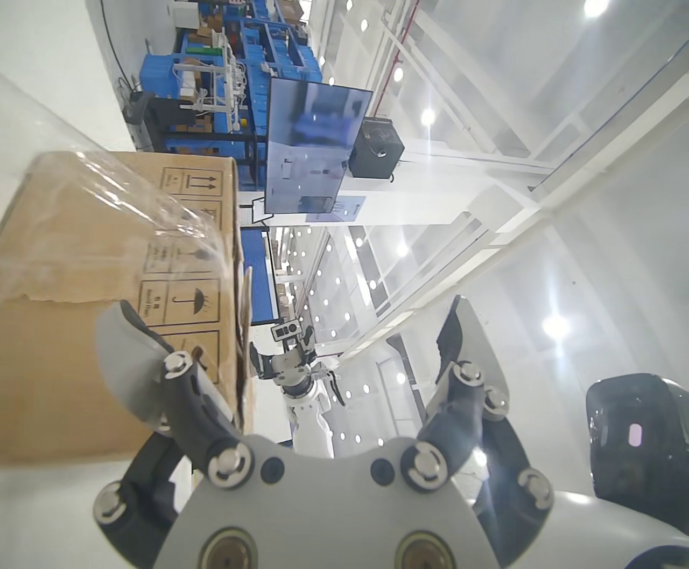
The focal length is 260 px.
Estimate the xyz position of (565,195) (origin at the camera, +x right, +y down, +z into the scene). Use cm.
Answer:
(396.1, -157.2, 407.7)

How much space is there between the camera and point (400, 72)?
472.1 centimetres

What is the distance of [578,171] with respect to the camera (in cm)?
367.6

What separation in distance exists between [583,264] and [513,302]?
4.019ft

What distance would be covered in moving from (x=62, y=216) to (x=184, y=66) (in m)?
3.262

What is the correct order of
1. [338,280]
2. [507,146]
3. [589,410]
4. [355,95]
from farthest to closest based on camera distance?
[338,280] → [507,146] → [355,95] → [589,410]

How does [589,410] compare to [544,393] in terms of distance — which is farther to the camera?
[544,393]

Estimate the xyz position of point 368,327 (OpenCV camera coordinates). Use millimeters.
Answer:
(940, 929, 6190)

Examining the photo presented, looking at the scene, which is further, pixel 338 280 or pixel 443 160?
pixel 338 280

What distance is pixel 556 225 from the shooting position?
4258 mm

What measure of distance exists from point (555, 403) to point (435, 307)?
2.907m

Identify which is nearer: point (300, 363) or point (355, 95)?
point (300, 363)

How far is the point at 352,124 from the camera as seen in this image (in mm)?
2204

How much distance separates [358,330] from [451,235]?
3.008 metres

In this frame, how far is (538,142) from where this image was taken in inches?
155.14

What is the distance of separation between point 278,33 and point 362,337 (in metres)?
5.762

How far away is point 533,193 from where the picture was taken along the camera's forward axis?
4.235 meters

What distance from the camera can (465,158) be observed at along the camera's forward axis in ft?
13.834

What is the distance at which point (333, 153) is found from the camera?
2448 millimetres

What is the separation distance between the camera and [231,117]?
2.265 metres

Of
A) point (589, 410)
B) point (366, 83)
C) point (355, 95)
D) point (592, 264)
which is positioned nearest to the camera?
point (589, 410)

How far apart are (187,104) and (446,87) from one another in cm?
437.0

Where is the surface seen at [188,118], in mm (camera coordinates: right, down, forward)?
(-1162, -1411, 2048)
